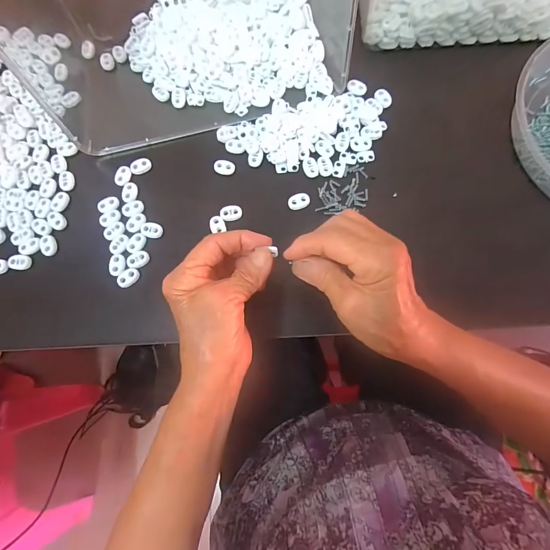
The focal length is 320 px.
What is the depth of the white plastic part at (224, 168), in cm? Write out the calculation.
Opposite edges: (213, 167), (235, 167)
Actual size: about 2.4 cm
Size in the image = 235 - 213 = 22 px
Depth = focal length * actual size / size in the image = 320 * 2.4 / 22 = 34.9 cm
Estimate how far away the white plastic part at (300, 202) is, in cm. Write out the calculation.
Opposite edges: (287, 201), (310, 201)
Actual size: about 2.3 cm
Size in the image = 310 - 287 = 23 px
Depth = focal length * actual size / size in the image = 320 * 2.3 / 23 = 32.0 cm
